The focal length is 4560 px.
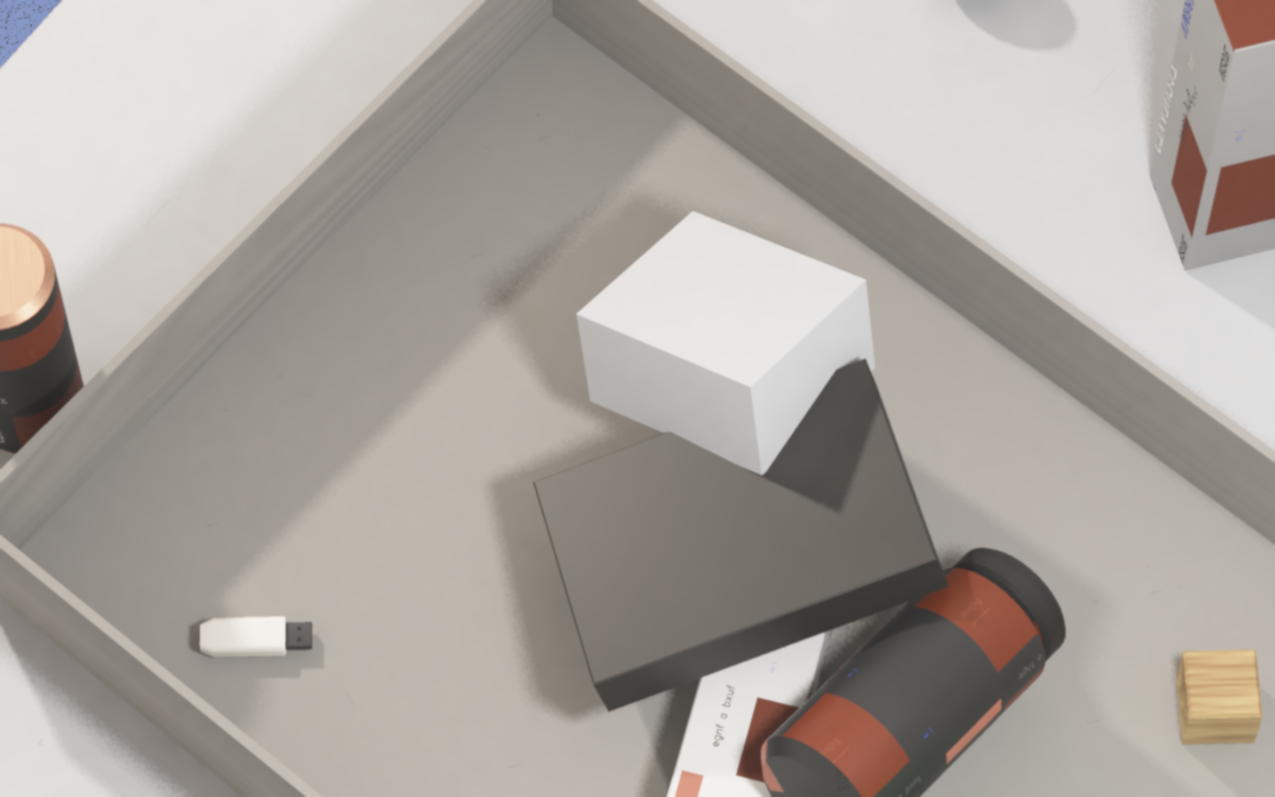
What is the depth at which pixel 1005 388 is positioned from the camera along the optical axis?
83.50 inches

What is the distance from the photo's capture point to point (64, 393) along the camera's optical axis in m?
2.073

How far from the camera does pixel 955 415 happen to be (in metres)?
2.114

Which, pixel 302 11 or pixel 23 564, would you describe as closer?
pixel 23 564

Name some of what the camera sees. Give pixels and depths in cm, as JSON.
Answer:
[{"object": "box", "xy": [722, 339], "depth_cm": 200.9}]

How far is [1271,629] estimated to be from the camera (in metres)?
2.066

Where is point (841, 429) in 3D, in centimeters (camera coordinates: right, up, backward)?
(9.0, -1.4, -201.9)

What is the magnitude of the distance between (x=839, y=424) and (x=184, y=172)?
363 mm

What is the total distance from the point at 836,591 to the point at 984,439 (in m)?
0.164

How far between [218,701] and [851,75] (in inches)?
17.26

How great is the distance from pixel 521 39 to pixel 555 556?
0.978ft

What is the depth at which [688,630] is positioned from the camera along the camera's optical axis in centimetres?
198.6

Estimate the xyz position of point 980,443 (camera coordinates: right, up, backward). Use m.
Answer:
(0.159, -0.021, -2.108)

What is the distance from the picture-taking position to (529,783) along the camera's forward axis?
2.033m

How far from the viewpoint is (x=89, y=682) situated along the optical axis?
2058 millimetres

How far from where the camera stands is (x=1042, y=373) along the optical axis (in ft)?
6.963

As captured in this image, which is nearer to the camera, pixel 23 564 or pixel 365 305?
pixel 23 564
